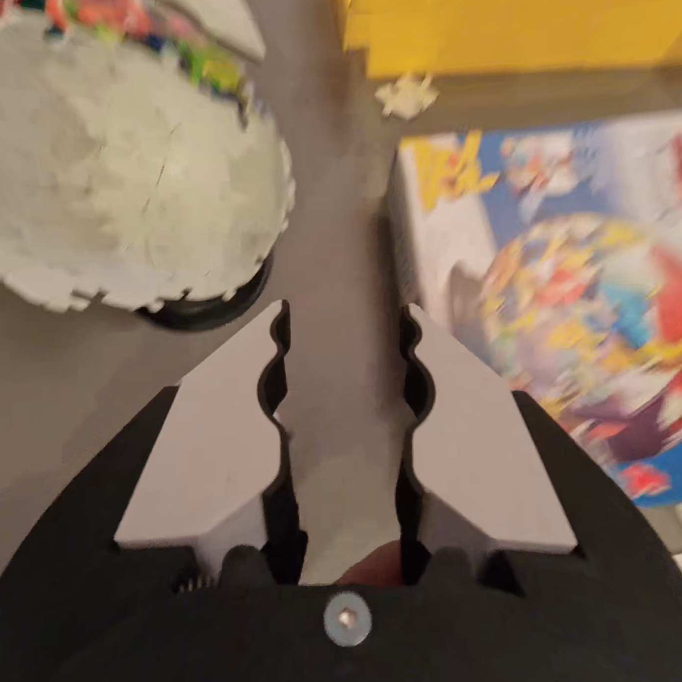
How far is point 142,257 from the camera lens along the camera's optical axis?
223 mm

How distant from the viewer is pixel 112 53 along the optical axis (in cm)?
16.8

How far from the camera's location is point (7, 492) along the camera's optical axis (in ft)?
0.685

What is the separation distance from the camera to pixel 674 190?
0.204 meters

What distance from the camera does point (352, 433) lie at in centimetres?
22.4

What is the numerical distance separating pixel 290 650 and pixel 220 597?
0.011 meters

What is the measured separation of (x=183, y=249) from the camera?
0.749ft

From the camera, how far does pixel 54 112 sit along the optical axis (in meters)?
0.173

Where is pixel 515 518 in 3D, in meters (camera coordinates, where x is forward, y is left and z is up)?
(0.065, -0.029, -0.030)

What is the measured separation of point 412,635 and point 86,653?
0.126ft

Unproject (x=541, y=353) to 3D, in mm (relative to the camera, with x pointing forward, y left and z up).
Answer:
(188, -95, -7)

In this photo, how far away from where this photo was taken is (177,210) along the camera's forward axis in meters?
0.225

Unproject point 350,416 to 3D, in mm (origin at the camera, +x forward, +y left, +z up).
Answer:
(226, -6, -44)

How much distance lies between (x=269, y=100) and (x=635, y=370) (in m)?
0.266

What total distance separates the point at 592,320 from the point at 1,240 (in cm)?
26.3

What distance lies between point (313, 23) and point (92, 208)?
0.655ft

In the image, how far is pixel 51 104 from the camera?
16.8 cm

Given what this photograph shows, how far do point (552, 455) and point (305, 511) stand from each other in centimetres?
16.6
